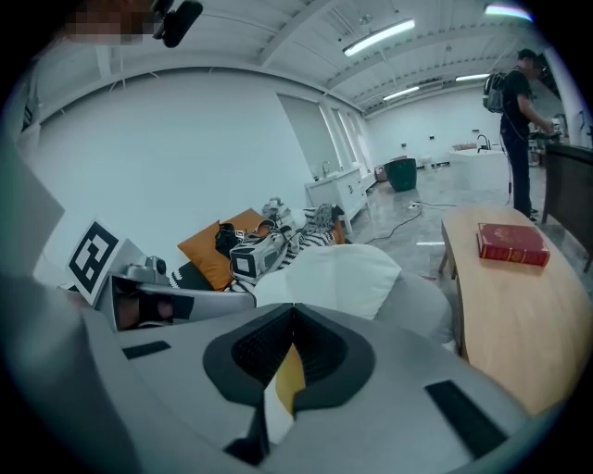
- Do you think point x=311, y=193 or point x=367, y=203 is closer to the camera?
- Point x=311, y=193 is nearer.
- How far from the camera would you say point x=273, y=184 is?
- The camera is 160 cm from point x=273, y=184.
- What's the depth to point x=358, y=195?
- Estimated at 206 cm.
- Is point x=334, y=192 more distant from the camera than 330 cm?
- No
- Point x=261, y=159 — depth?
- It's about 151 cm away.
- From this vantage point, how far off is point x=298, y=189?
- I'd estimate 186 cm.
